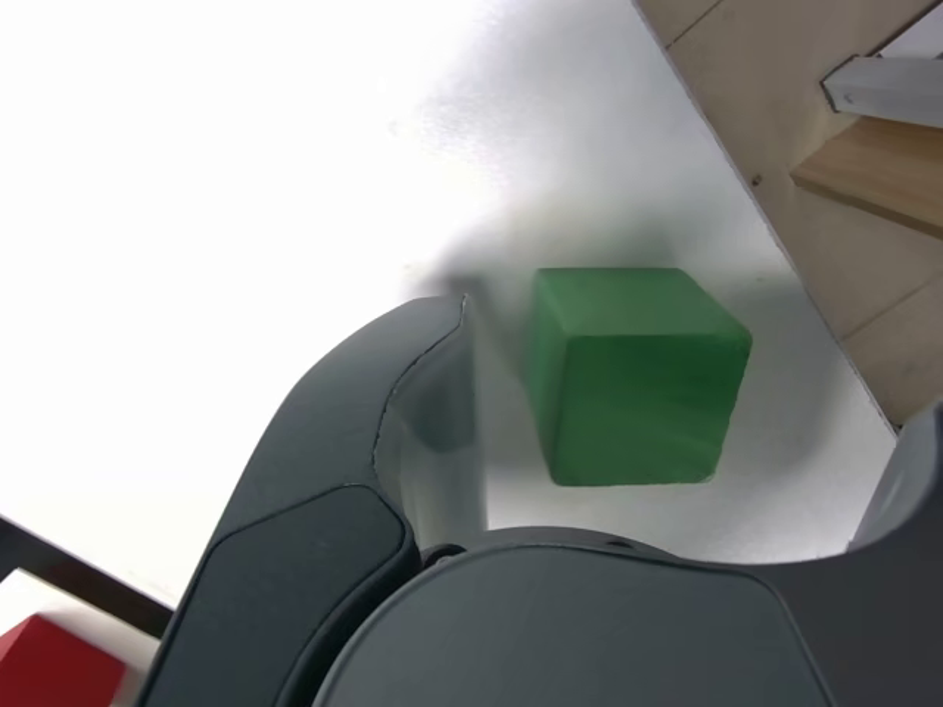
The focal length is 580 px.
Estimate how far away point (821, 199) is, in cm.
82.4
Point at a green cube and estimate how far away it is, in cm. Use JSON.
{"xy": [638, 374], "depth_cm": 12.0}
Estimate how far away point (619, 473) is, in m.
0.13
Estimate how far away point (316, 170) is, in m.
0.14
